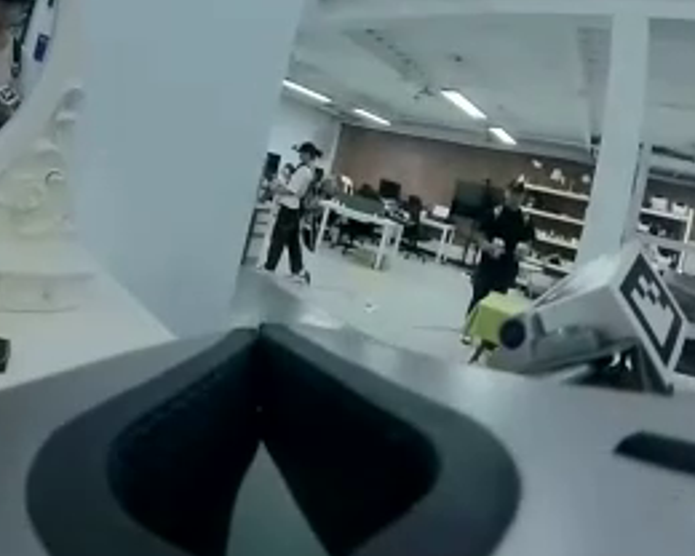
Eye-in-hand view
Pixel (x=303, y=102) and pixel (x=175, y=319): distance? Report lengths in metres. A rough figure will do. Digits only.
3.9
Quick one: how much further out is pixel (x=391, y=185) than pixel (x=605, y=346)? Report lengths in metres. A rough figure will do. Digits only.
5.3
Which of these is closer to the viewer: pixel (x=137, y=370) or pixel (x=175, y=319)?
pixel (x=137, y=370)
